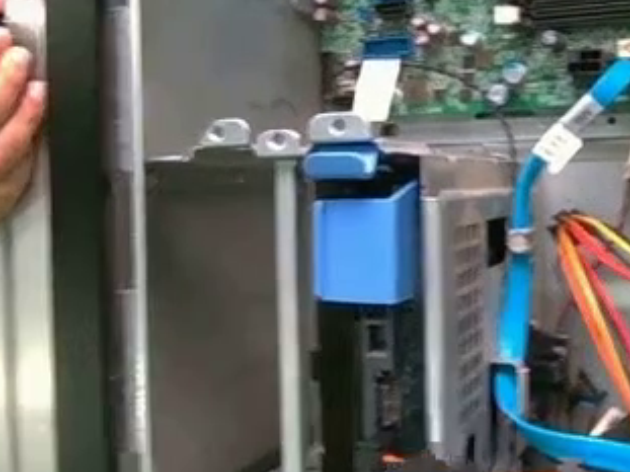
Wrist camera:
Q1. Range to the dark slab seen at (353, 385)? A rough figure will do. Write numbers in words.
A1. Twenty-one centimetres

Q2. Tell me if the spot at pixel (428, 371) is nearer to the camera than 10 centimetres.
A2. No

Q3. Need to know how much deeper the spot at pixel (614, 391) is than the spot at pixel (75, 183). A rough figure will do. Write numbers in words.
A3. Ten centimetres

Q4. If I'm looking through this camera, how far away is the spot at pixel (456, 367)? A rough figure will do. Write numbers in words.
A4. Twenty-two centimetres

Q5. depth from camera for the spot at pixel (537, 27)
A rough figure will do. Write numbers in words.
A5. Thirty-two centimetres

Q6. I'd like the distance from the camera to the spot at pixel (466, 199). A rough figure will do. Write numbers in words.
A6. Twenty-three centimetres

